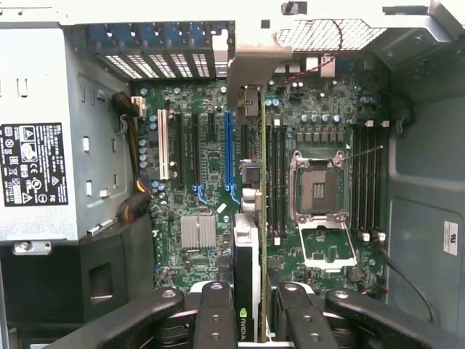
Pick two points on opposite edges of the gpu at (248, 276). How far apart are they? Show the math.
Real size ≈ 1.1 cm
Opposite edges: (234, 277), (260, 276)
Apparent size = √((260 - 234)² + (277 - 276)²) = 26 px
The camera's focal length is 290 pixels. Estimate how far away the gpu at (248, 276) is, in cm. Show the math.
Distance = focal length · real size / apparent size = 290 · 1.1 / 26 = 12.3 cm
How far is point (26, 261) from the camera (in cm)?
22.7
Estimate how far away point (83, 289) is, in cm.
23.1
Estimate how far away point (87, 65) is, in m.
0.249
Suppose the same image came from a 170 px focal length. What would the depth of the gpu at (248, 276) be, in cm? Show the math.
Distance = focal length · real size / apparent size = 170 · 1.1 / 26 = 7.2 cm
